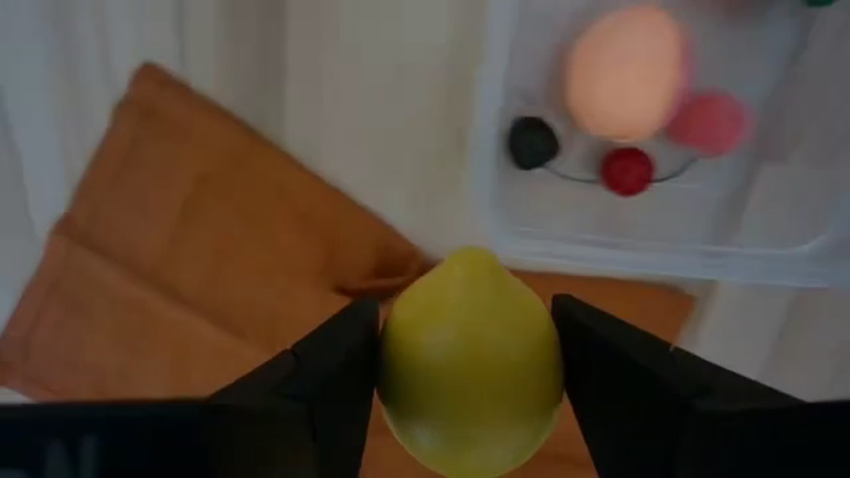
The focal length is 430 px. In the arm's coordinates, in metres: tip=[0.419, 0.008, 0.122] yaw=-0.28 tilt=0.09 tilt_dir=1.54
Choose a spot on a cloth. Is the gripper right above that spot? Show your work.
Cloth: pixel (210, 251)
Where the gripper would land: (467, 318)
Gap right in the picture ≈ -0.134 m
Gap up in the picture ≈ -0.018 m (measured parallel to the ground, though from here the point appears above the landing spot)
Picture right, in the arm's axes = (cos(yaw), sin(yaw)) = (cos(-0.28), sin(-0.28)) = (0.961, -0.276)
Picture up, in the arm's axes = (-sin(yaw), cos(yaw)) = (0.276, 0.961)
Move = gap right × picture right + gap up × picture up = -0.134 × (0.961, -0.276) + (-0.018) × (0.276, 0.961) = (-0.134, 0.020) m
Goal = tip + move = (0.419, 0.008) + (-0.134, 0.020) = (0.285, 0.028) m
Length of the move = √((-0.134)² + 0.020²) = 0.135 m
Lined up (within 0.02 m)? 0.135 ≥ 0.02, so no
